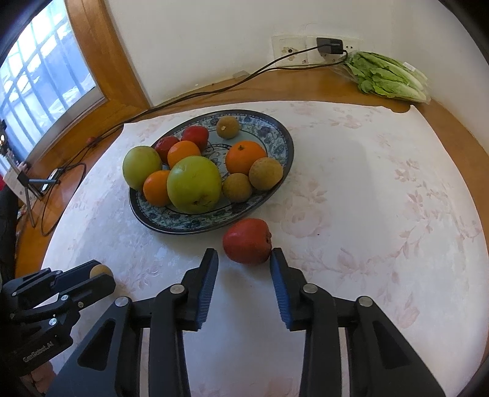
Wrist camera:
[request] Could you tell me the width of the red fruit at (247, 243)?
[a] 31 mm [b] 14 mm [c] 6 mm [d] 67 mm
[reply] [a] 31 mm
[request] What's the distance to the red fruit at (247, 243) from the camera position?
[a] 67 mm [b] 40 mm [c] 112 mm
[reply] [c] 112 mm
